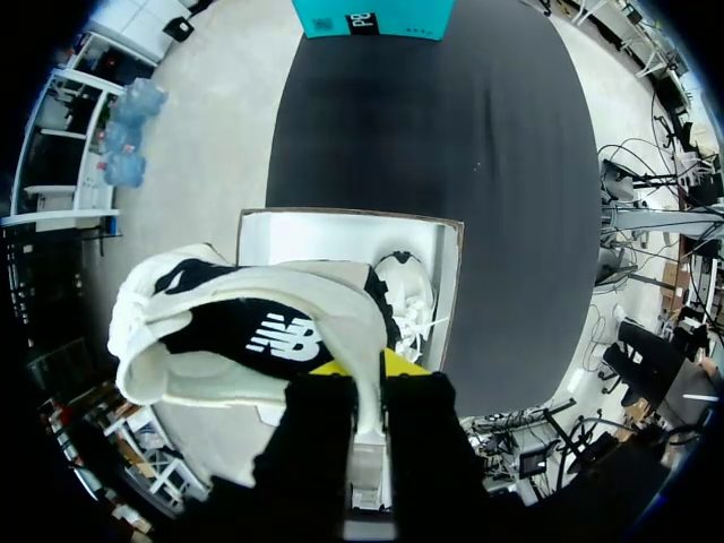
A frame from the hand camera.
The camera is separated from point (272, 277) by 114mm.
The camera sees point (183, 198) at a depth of 409mm.
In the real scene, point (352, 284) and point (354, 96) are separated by 368mm, point to point.
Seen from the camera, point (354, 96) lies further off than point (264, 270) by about 225mm.
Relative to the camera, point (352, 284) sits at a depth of 145mm.
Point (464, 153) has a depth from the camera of 346mm.
